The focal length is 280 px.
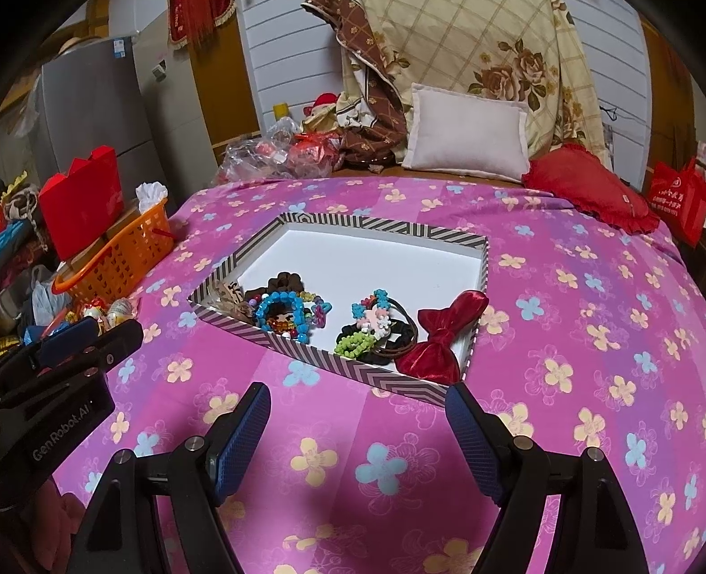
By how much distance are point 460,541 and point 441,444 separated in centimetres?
8.2

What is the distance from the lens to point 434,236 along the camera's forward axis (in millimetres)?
360

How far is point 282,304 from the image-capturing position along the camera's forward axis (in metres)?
0.31

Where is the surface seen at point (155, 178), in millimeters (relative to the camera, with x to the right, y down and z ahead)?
(-981, -574, 1044)

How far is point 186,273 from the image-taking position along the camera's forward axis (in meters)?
0.44

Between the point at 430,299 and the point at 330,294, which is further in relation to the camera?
the point at 330,294

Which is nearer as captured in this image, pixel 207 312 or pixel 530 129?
pixel 207 312

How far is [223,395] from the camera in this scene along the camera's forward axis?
9.35 inches

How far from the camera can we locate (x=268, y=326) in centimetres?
27.2

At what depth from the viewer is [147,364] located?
280 millimetres

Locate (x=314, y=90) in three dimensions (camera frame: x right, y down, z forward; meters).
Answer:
(-0.158, -0.833, 0.941)

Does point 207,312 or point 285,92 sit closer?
point 207,312

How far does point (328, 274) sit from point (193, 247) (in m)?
0.35

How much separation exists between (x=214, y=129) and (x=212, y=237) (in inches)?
40.83

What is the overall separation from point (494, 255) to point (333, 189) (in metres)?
0.41

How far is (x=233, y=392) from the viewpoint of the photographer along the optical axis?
9.43 inches

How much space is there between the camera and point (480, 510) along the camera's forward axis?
13.2 centimetres

